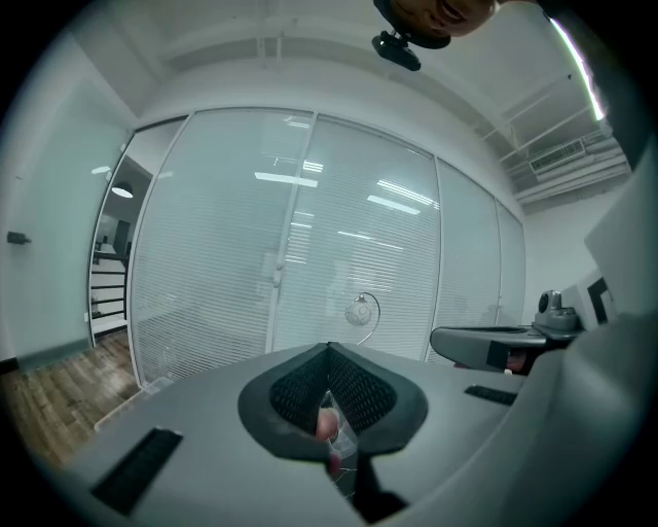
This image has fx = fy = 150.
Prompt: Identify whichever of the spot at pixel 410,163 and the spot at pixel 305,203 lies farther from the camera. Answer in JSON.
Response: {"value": "spot at pixel 410,163"}

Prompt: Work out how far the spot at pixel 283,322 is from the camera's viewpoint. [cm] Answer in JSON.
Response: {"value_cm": 83.8}

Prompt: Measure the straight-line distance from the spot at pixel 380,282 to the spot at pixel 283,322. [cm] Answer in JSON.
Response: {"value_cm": 63.6}

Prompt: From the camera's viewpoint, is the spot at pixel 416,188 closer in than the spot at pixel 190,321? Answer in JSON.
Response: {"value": false}

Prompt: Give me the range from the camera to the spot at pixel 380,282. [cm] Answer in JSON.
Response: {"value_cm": 93.9}

